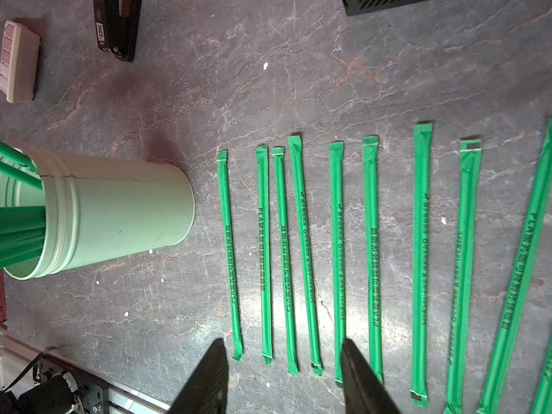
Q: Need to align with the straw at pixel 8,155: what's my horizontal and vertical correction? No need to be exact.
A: 8 inches to the left and 1 inch up, then it's aligned.
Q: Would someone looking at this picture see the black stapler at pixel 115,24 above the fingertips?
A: Yes.
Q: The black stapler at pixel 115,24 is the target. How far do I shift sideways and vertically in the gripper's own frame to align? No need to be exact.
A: To center the black stapler at pixel 115,24 on the tool axis, the gripper moves 9 inches to the left and 6 inches up.
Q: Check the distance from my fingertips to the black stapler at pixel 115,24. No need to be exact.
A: It measures 17 inches.
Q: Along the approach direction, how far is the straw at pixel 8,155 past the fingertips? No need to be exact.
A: Still 5 inches.
